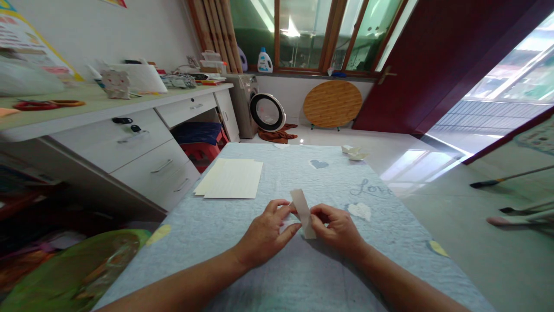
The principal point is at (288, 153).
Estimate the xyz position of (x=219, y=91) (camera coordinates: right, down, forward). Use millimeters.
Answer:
(-513, -614, 997)

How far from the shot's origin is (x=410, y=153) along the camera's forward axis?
2.95 meters

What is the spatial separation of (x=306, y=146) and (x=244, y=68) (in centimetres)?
182.8

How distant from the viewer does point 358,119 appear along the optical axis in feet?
7.28

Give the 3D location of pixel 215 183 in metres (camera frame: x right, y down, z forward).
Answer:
(-0.216, 0.116, 0.397)

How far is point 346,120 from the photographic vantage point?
7.031 ft

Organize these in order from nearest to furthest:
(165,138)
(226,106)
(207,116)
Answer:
(165,138) → (207,116) → (226,106)

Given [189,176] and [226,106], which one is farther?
[226,106]

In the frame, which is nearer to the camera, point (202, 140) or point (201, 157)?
point (202, 140)

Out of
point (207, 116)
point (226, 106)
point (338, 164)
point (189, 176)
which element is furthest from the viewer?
point (226, 106)

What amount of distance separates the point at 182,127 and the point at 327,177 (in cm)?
103.8

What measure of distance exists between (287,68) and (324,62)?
50.2cm

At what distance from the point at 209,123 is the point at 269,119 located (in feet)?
2.27

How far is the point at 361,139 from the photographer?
189.4 centimetres

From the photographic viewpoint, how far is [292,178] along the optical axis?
0.45 m

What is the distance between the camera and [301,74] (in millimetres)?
1682

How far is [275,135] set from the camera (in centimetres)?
173.0

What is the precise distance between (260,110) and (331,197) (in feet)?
6.34

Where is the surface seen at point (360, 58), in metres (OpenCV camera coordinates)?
(0.977, -1.720, 1.813)

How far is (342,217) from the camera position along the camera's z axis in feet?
0.80

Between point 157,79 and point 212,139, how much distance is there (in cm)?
41.5

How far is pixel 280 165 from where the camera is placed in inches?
19.70

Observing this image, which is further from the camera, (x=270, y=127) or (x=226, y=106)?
(x=270, y=127)
